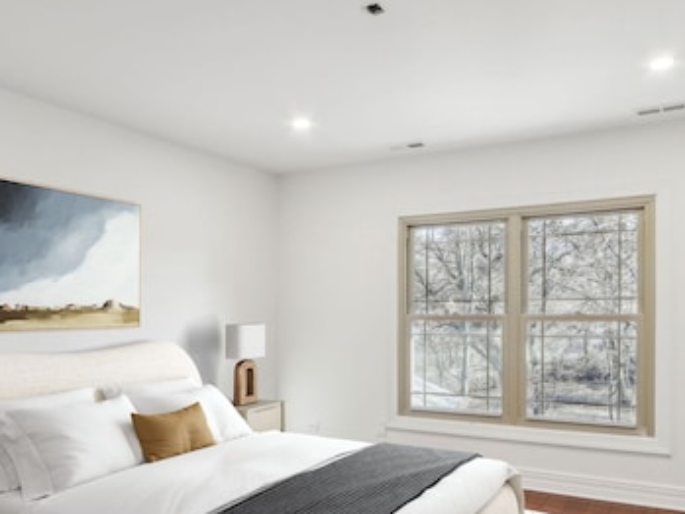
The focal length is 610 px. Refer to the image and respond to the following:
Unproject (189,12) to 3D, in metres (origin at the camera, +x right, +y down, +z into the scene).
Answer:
(-0.67, -1.07, 2.80)

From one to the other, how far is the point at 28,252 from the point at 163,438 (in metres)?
1.41

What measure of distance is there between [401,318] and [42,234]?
2.83 meters

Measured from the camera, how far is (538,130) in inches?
178

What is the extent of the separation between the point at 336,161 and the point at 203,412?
2.70 metres

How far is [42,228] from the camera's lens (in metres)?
3.79

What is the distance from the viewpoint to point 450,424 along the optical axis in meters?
4.94

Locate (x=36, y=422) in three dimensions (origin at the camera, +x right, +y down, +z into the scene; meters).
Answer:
(-1.48, 0.81, 2.97)

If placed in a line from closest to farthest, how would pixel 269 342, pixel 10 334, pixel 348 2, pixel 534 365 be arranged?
pixel 348 2 < pixel 10 334 < pixel 534 365 < pixel 269 342

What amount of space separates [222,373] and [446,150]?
263cm

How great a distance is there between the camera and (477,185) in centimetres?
502

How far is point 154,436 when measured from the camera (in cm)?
327

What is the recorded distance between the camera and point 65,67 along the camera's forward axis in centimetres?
341

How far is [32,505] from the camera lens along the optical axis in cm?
254

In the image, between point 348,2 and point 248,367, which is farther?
point 248,367

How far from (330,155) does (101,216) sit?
6.51 feet

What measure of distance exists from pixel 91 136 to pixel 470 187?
2.86m

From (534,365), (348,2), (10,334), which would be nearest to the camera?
(348,2)

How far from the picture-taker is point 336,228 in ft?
18.5

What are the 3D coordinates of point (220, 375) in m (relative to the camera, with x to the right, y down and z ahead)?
(-1.01, 1.00, 5.11)

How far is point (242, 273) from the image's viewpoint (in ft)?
17.8

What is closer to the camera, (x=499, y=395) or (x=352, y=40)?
(x=352, y=40)
